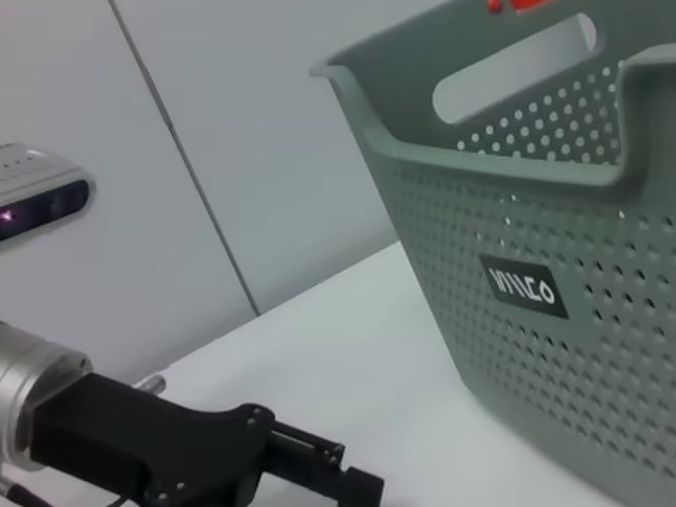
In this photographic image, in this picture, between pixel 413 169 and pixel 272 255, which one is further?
pixel 272 255

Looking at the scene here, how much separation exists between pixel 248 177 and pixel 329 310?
13.0cm

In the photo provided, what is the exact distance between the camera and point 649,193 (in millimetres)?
291

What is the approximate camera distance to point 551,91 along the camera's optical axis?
23.00 inches

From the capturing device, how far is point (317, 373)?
674mm

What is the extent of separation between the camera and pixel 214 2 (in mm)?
786

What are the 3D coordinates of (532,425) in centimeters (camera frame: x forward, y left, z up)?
(46.6, -8.7, -7.7)

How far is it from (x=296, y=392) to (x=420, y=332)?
0.285 feet

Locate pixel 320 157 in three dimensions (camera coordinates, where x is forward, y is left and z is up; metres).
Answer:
(0.839, 0.014, 0.078)

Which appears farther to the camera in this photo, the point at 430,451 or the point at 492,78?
the point at 492,78

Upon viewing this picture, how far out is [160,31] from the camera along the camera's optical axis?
77.6 cm

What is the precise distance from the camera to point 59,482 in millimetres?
687

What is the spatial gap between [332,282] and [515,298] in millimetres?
423

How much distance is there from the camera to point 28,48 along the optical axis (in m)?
0.75

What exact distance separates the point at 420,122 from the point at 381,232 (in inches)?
12.67

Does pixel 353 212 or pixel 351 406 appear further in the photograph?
pixel 353 212

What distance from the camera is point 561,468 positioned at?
0.47m
